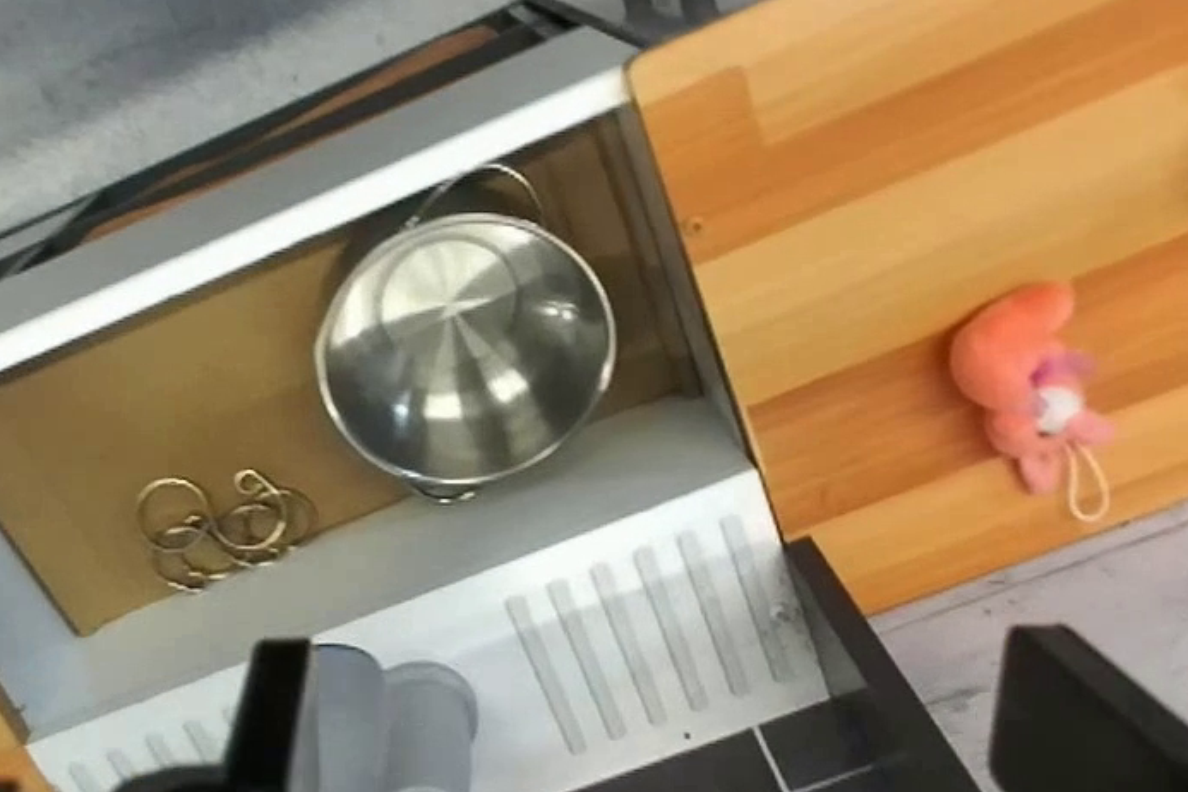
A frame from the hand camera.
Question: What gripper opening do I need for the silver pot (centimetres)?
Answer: 11.8 centimetres.

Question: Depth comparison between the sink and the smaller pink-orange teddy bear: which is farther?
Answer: The sink.

